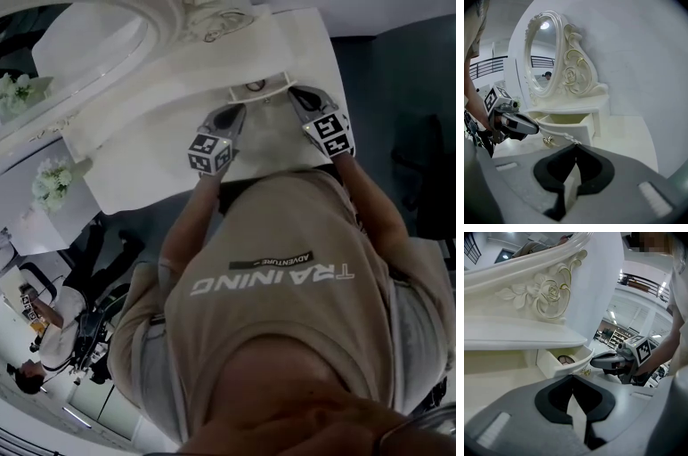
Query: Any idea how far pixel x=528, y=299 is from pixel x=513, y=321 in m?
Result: 0.072
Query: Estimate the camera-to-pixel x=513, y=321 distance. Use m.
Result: 0.114
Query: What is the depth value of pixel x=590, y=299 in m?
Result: 0.345
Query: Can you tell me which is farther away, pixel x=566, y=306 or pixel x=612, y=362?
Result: pixel x=566, y=306
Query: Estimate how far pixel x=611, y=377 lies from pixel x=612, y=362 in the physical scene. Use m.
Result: 0.119
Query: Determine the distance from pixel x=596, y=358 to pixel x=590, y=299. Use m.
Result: 0.343
